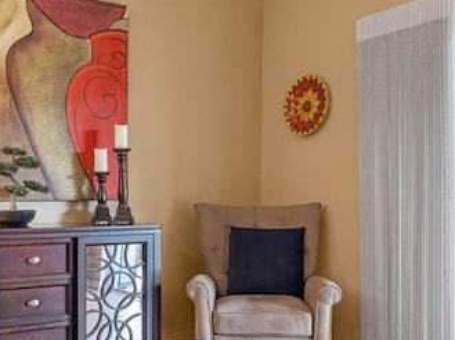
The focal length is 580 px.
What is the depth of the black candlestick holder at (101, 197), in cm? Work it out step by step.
Edges: (102, 171), (102, 225)
Actual span: about 31.1 cm
Apparent span = 225 - 171 = 54 px
Depth = focal length * actual span / apparent span = 580 * 31.1 / 54 = 334.0 cm
